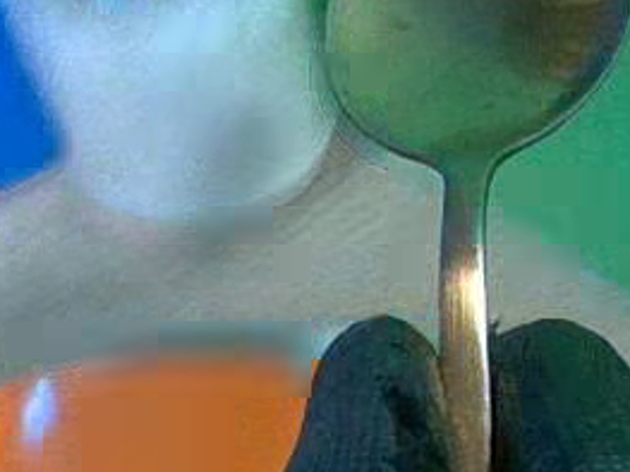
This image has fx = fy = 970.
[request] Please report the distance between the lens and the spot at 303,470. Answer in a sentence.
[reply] The camera is 7.2 cm from the spot at 303,470.
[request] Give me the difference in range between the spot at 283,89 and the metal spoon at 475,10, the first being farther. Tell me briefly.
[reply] About 24.4 cm further away.
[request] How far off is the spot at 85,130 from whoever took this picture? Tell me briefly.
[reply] 34.9 cm or so.
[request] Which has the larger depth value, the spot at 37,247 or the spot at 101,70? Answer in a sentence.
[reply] It's the spot at 37,247.
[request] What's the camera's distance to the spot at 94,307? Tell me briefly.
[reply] Looks like 38.2 cm.
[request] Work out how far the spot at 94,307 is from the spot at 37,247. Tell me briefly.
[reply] About 5.1 cm apart.
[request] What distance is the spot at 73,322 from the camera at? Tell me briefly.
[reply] Depth: 37.8 cm.
